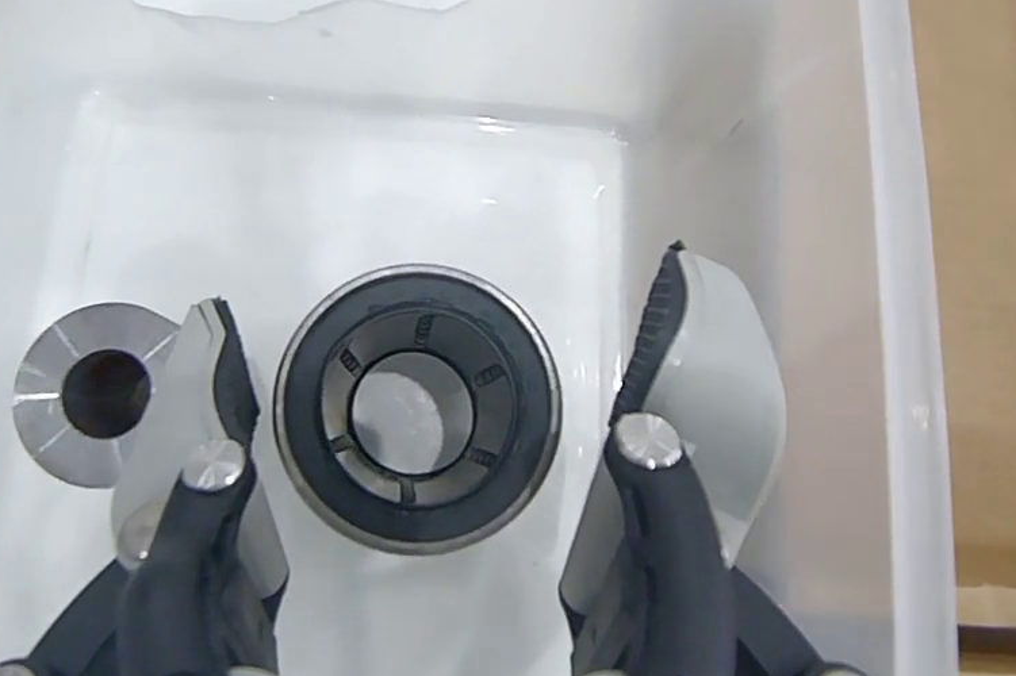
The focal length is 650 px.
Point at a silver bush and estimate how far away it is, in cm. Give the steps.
Location: (92, 396)
Endpoints: (47, 472), (118, 302)
Size in the image = sqrt((118 - 47)**2 + (472 - 302)**2) = 184 px
Actual size ~ 3.7 cm
Distance = focal length * actual size / size in the image = 650 * 3.7 / 184 = 13.1 cm
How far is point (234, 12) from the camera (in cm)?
16.2
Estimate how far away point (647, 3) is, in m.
0.151
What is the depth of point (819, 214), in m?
0.115
